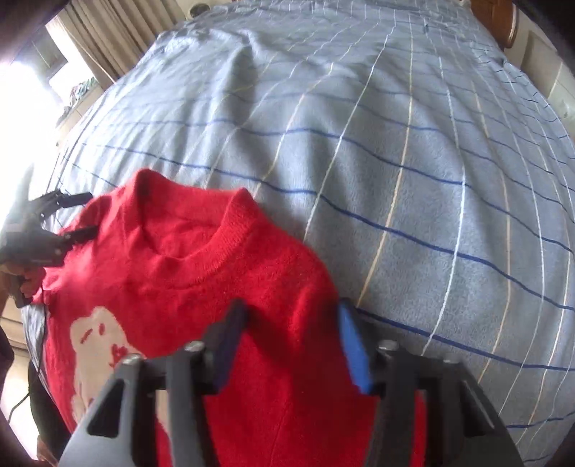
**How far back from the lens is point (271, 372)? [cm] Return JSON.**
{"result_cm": 10}

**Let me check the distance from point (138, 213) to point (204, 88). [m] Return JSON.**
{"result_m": 0.21}

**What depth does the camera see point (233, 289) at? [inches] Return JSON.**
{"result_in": 5}

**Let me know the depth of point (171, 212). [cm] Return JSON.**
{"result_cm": 15}

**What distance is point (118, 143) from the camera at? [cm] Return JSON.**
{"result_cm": 24}

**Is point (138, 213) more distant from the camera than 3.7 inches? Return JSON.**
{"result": true}

